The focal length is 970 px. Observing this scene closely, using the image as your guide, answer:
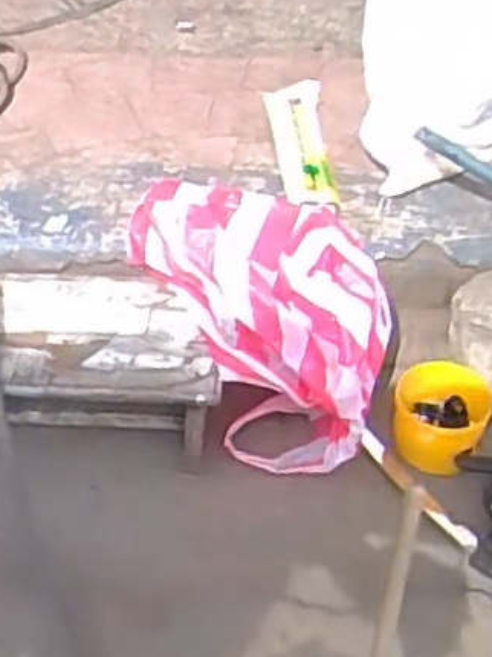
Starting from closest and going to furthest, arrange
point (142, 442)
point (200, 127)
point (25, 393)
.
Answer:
point (25, 393), point (142, 442), point (200, 127)

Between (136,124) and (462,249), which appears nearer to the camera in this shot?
(462,249)

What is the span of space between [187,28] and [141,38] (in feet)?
0.316

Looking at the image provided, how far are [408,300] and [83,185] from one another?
1.642 feet

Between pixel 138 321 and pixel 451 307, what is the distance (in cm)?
43.2

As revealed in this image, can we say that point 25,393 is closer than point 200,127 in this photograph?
Yes

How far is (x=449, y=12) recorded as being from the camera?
1366 mm

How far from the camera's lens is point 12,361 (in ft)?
3.806

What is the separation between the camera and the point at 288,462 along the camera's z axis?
1.237 m

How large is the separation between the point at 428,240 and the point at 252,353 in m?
0.314

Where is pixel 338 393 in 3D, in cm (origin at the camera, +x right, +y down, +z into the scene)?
(10.6, 7.4, 114.1)

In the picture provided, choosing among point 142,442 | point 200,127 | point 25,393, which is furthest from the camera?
point 200,127

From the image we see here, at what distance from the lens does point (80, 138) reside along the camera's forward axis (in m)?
1.501

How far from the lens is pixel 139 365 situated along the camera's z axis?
115.5 cm

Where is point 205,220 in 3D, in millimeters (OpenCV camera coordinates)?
(-51, -136, 1227)

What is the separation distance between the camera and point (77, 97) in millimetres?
1565

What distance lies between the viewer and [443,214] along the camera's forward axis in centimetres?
137.3

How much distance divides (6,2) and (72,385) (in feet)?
3.223

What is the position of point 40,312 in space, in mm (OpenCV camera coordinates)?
(-261, -20, 1232)

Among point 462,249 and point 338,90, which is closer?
point 462,249

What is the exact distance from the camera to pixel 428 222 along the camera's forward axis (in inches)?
53.88

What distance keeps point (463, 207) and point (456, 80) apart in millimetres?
180

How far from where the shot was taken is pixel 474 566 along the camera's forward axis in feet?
3.578
